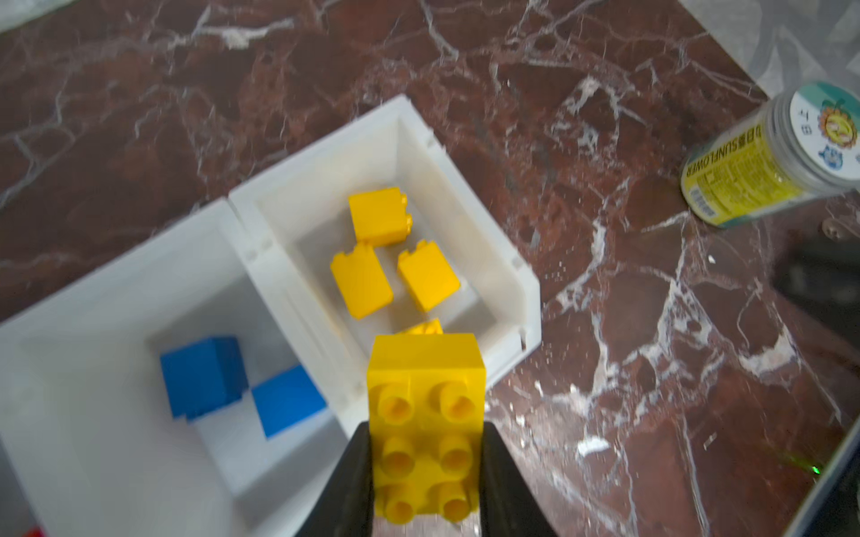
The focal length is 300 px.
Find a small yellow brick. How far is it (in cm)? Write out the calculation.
Pixel: (356, 269)
Opposite edges: (349, 254), (375, 311)
Apparent size = √((375 - 349)² + (311 - 254)²) = 63 px
Physical size ≈ 4.2 cm
Distance from the camera = focal length · physical size / apparent size = 300 · 4.2 / 63 = 20.0 cm
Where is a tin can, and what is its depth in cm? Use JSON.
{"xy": [784, 159], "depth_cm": 22.3}
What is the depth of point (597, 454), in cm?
24.1
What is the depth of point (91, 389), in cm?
16.1
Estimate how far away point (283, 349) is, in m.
0.227
